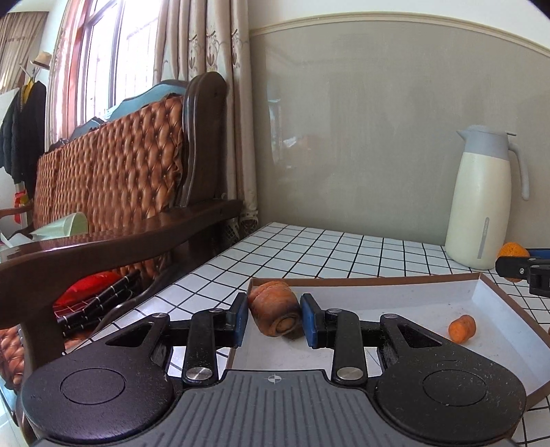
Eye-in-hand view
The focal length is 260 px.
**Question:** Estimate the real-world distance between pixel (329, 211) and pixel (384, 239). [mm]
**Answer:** 156

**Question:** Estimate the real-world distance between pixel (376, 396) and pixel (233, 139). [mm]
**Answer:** 661

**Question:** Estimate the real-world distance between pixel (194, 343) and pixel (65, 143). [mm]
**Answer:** 1597

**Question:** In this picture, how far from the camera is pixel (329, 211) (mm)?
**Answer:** 633

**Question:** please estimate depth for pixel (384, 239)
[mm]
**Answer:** 546

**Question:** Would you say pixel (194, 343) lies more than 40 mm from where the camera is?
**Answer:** Yes.

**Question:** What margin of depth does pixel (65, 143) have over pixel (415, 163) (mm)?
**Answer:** 514

